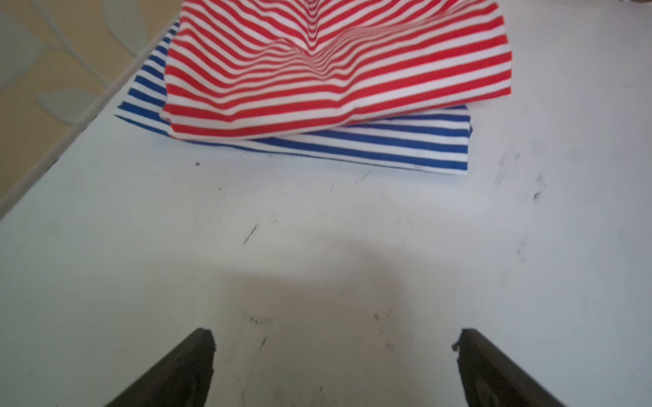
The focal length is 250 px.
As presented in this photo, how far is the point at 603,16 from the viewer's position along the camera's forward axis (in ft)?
0.809

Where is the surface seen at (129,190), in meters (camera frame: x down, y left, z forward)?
(-0.008, 0.130, 0.171)

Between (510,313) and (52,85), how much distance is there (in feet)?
1.182

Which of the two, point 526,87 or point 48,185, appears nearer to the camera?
point 48,185

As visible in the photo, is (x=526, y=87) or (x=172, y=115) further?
(x=526, y=87)

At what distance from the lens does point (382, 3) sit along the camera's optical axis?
0.644ft

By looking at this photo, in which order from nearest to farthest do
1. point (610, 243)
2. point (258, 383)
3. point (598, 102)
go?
point (258, 383), point (610, 243), point (598, 102)

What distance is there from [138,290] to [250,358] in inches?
2.85

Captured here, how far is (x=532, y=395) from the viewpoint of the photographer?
61 mm

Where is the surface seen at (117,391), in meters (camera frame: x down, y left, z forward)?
(0.082, 0.097, 0.121)

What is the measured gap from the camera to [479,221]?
0.150 meters

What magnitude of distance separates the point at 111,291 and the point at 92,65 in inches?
8.16

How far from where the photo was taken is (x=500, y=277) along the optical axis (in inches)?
5.33

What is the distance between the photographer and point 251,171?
0.172 metres

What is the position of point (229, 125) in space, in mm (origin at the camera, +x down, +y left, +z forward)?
(-48, 62, 163)

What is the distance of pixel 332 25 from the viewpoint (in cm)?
20.1

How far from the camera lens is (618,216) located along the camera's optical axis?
0.486 ft

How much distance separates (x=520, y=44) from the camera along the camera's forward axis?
0.227 m

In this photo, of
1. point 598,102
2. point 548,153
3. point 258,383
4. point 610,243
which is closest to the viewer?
point 258,383

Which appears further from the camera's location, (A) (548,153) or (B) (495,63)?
(A) (548,153)

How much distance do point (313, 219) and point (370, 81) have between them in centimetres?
8.8

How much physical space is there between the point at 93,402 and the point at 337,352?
11.4 centimetres

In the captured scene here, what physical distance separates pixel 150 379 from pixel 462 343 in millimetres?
100
